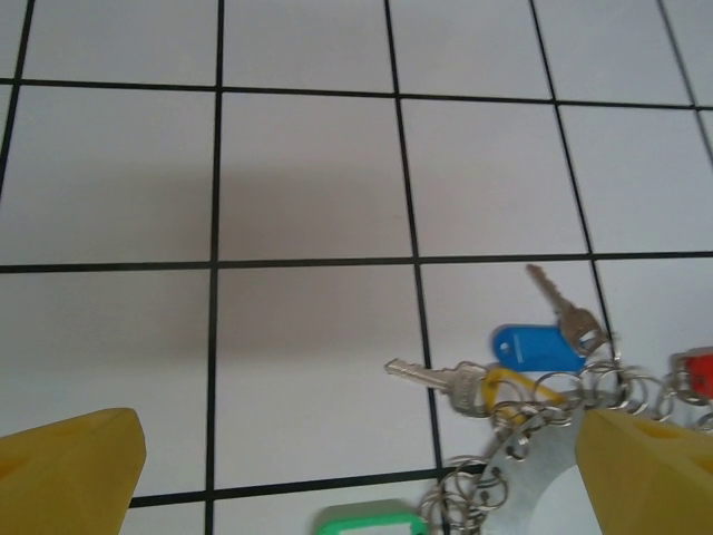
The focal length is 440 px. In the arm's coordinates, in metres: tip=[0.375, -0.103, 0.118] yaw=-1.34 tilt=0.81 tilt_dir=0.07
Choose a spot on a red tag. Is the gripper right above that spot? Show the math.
Red tag: at (699, 367)
Spot straight below the gripper: (319, 427)
Offset right in the image ≈ 0.194 m
Offset up in the image ≈ 0.028 m
Image right, in the arm's axes = (cos(yaw), sin(yaw)) = (cos(-1.34), sin(-1.34)) = (0.229, -0.973)
Image up, in the arm's axes = (-sin(yaw), cos(yaw)) = (0.973, 0.229)
Move = offset right × image right + offset up × image up = 0.194 × (0.229, -0.973) + 0.028 × (0.973, 0.229) = (0.072, -0.182) m
New position = tip + move = (0.375, -0.103) + (0.072, -0.182) = (0.447, -0.285) m
Length of the move = √(0.072² + (-0.182)²) = 0.196 m
Lined up (within 0.02 m)? 0.196 ≥ 0.02, so no
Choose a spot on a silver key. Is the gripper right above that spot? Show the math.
Silver key: at (580, 328)
Spot straight below the gripper: (319, 427)
Offset right in the image ≈ 0.132 m
Offset up in the image ≈ 0.048 m
Image right, in the arm's axes = (cos(yaw), sin(yaw)) = (cos(-1.34), sin(-1.34)) = (0.229, -0.973)
Image up, in the arm's axes = (-sin(yaw), cos(yaw)) = (0.973, 0.229)
Move = offset right × image right + offset up × image up = 0.132 × (0.229, -0.973) + 0.048 × (0.973, 0.229) = (0.077, -0.117) m
New position = tip + move = (0.375, -0.103) + (0.077, -0.117) = (0.452, -0.220) m
Length of the move = √(0.077² + (-0.117)²) = 0.140 m
Lined up (within 0.02 m)? 0.140 ≥ 0.02, so no
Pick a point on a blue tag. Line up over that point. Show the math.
Blue tag: at (526, 348)
Spot straight below the gripper: (319, 427)
Offset right in the image ≈ 0.100 m
Offset up in the image ≈ 0.037 m
Image right, in the arm's axes = (cos(yaw), sin(yaw)) = (cos(-1.34), sin(-1.34)) = (0.229, -0.973)
Image up, in the arm's axes = (-sin(yaw), cos(yaw)) = (0.973, 0.229)
Move = offset right × image right + offset up × image up = 0.100 × (0.229, -0.973) + 0.037 × (0.973, 0.229) = (0.059, -0.089) m
New position = tip + move = (0.375, -0.103) + (0.059, -0.089) = (0.434, -0.192) m
Length of the move = √(0.059² + (-0.089)²) = 0.107 m
Lined up already (within 0.02 m)? 0.107 ≥ 0.02, so no
